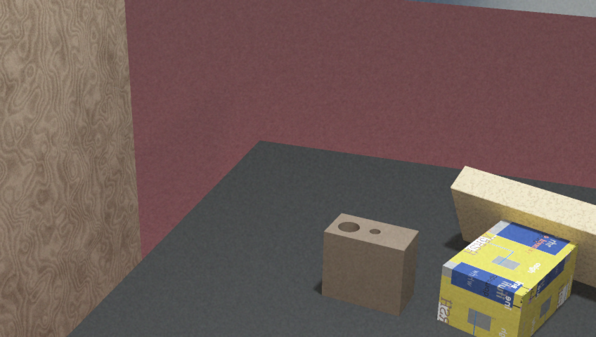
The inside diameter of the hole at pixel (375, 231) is 0.9 cm.
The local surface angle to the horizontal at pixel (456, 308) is 90°.
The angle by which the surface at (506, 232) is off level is 0°.
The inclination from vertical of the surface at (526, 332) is 0°.
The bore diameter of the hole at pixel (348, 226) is 1.8 cm.
